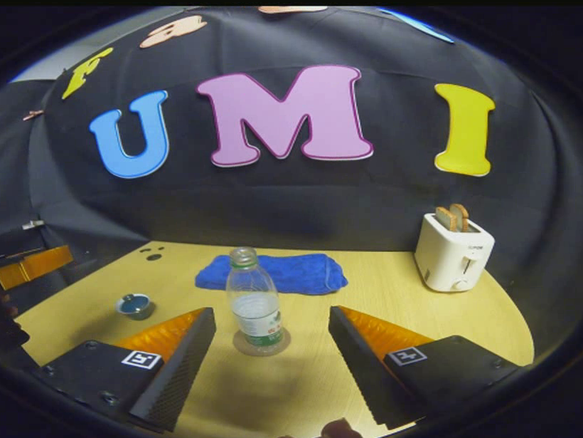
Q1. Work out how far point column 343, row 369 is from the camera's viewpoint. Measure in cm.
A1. It's 25.4 centimetres away.

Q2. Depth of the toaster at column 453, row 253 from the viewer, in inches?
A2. Roughly 14.2 inches.

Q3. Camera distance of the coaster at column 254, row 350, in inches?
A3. I'd say 11.5 inches.

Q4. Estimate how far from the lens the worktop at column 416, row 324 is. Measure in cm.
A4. 32.0 centimetres or so.

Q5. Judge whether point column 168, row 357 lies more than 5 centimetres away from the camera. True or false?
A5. true

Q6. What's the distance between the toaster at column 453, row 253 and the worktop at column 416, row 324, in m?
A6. About 0.170 metres.

